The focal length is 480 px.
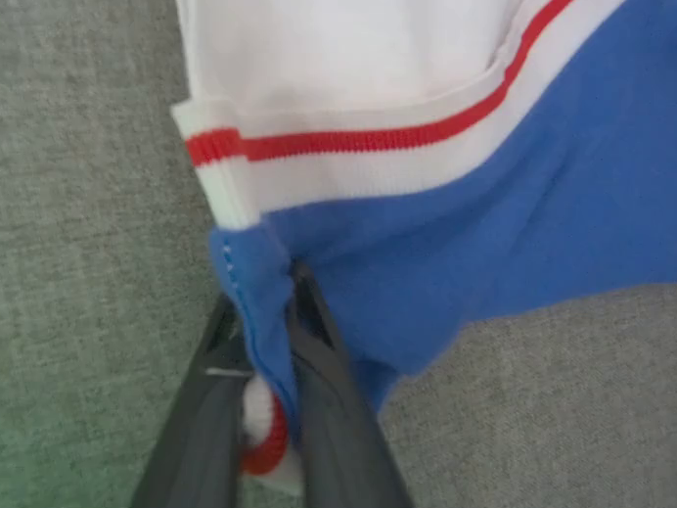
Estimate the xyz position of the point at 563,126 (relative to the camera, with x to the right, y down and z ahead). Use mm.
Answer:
(59, -34, 133)

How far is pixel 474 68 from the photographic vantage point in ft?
0.367

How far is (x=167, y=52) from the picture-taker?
0.094 meters

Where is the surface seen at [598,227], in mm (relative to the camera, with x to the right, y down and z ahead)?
(70, -8, 140)

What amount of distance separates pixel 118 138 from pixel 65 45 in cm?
2.1

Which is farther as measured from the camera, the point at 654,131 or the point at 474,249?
the point at 654,131

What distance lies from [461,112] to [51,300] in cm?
9.3

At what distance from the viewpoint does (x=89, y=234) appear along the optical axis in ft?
0.284

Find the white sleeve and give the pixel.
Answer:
[348,12]

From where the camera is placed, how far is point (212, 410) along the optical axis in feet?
0.220

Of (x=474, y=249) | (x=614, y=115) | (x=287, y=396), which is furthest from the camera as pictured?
(x=614, y=115)

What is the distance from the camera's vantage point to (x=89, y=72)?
88 millimetres

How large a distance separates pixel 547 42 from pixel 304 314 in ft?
0.314

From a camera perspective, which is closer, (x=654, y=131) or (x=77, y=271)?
(x=77, y=271)

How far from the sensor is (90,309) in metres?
0.087

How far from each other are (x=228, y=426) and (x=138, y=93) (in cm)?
6.5

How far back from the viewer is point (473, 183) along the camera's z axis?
0.372ft

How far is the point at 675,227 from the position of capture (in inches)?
6.03
